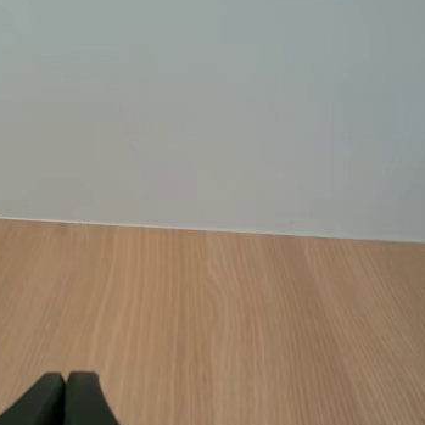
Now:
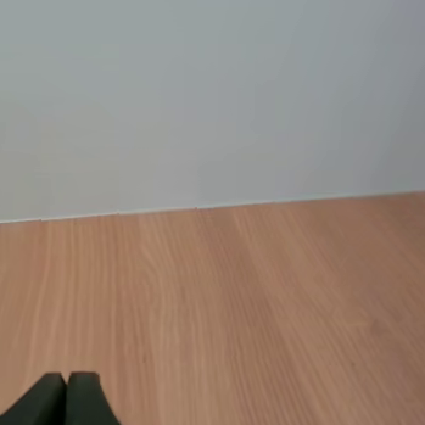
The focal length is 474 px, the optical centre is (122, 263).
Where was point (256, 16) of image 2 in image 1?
[360, 49]
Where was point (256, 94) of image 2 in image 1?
[346, 127]
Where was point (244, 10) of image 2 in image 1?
[348, 41]
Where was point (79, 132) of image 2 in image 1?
[161, 143]
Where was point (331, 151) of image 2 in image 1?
[416, 194]
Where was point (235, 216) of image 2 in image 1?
[305, 247]
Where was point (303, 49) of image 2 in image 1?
[404, 87]
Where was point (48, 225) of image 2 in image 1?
[115, 231]
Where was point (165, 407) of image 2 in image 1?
out of view
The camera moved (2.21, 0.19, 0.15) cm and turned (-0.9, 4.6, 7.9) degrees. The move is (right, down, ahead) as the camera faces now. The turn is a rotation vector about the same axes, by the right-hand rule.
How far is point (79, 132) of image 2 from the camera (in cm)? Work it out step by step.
Same point in image 1: (161, 143)
Lens distortion: small
With the camera's turn undone = (161, 143) rotated by (0.9, -4.6, -7.9) degrees = (106, 134)
Parallax in x = 106 - 79 = 27 px
Pixels from centre = 106 - 122 = -16 px
Depth = (focal length * move right - pixels from centre * move ahead) / parallax = (474 * 2.21 - (-16) * 0.15) / 27 = (1047.54 - (-2.4)) / 27 = 1049.94 / 27 = 38.9 cm
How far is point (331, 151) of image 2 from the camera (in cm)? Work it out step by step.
Same point in image 1: (416, 194)
Lens distortion: too large to triangulate
Depth ≈ 40.7 cm
